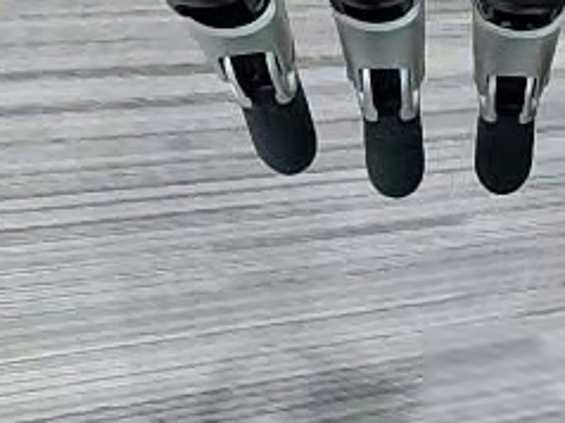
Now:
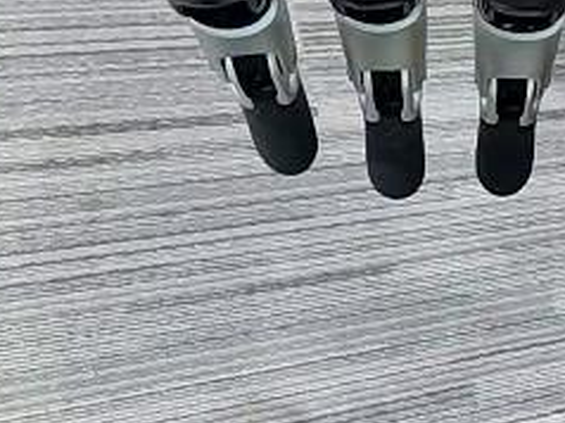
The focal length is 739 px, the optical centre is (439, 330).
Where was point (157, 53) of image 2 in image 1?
out of view
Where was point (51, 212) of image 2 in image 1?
[140, 150]
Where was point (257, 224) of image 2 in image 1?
[336, 170]
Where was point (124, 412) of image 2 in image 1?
[208, 347]
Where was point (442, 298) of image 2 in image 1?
[515, 250]
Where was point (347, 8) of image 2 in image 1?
on the gripper
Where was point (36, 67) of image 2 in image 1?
[126, 5]
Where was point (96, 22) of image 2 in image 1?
out of view
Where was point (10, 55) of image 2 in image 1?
out of view
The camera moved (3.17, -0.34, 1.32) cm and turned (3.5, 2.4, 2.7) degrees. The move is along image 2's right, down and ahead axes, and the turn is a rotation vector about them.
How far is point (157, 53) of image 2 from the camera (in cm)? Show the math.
In image 1: out of view, so can't triangulate
Depth ~ 63.2 cm
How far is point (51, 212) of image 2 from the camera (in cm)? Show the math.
In image 1: (140, 150)
Lens distortion: small
Without the rotation = (140, 150) rotated by (-3.5, -2.4, -2.7) degrees = (100, 209)
Shift in x = 100 - 51 = 49 px
Pixels from centre = 100 - 439 = -339 px
Depth = (focal length * move right - pixels from centre * move ahead) / shift = (739 * 3.17 - (-339) * 1.32) / 49 = (2342.63 - (-447.48)) / 49 = 2790.11 / 49 = 56.9 cm
